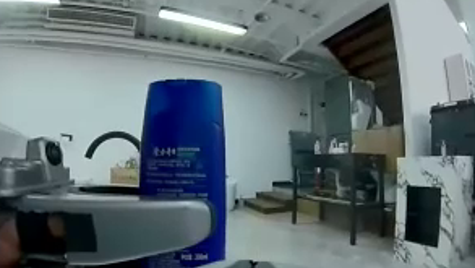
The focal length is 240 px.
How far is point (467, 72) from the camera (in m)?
2.562
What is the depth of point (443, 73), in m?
2.702
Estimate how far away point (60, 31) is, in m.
2.821
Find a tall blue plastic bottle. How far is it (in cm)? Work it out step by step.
Position in the image: (184, 129)
Edges: (139, 180), (224, 177)
Apparent span = √((224 − 139)² + (180 − 177)²) = 85 px
Physical span ≈ 5.1 cm
Distance from the camera = focal length × physical span ÷ apparent span = 240 × 5.1 ÷ 85 = 14.4 cm
